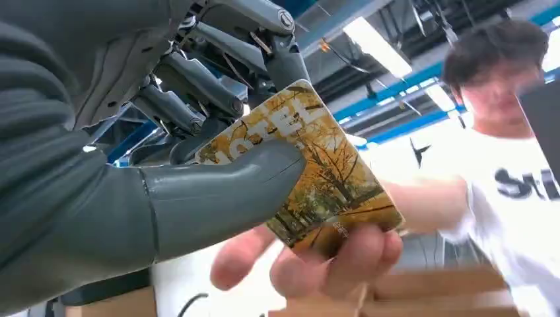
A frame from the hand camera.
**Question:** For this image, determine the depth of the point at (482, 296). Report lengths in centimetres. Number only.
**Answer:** 17.2

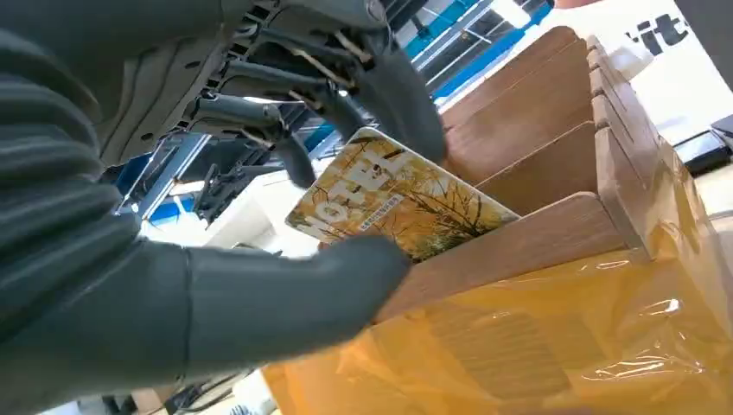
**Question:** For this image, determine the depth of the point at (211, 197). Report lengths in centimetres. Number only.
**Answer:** 66.1

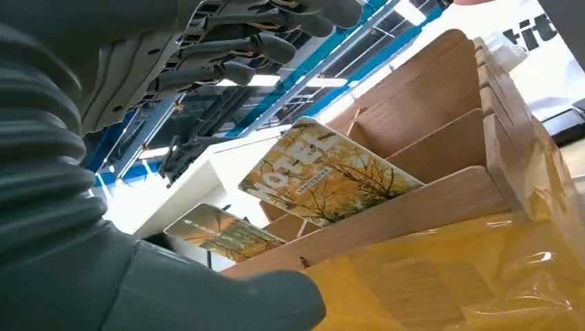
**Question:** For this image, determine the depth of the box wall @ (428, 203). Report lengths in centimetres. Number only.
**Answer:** 10.7

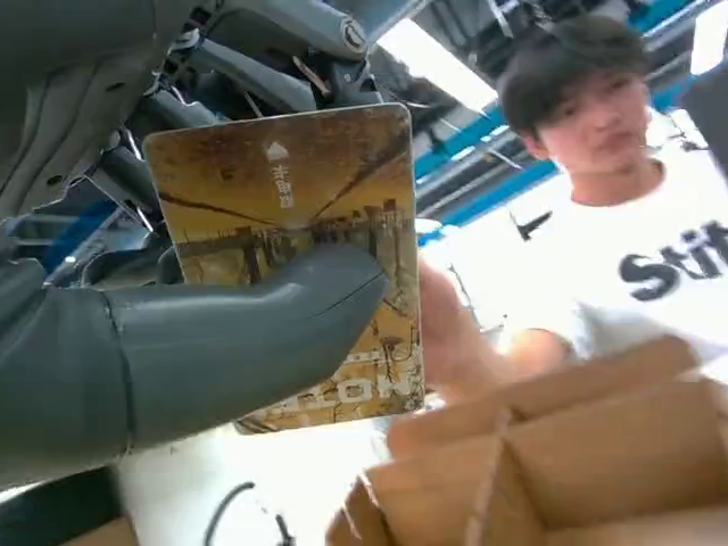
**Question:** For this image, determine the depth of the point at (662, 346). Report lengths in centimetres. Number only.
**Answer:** 22.4

